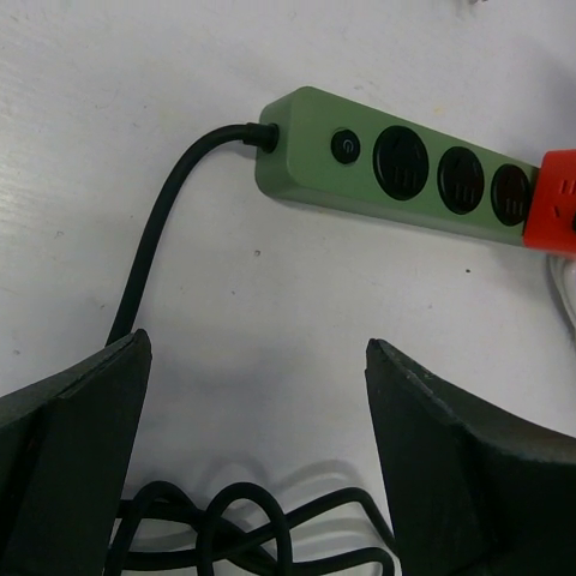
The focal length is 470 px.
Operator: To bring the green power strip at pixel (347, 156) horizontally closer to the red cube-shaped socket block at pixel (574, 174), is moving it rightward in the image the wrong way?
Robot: no
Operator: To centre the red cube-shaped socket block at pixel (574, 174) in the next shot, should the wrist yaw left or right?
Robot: right
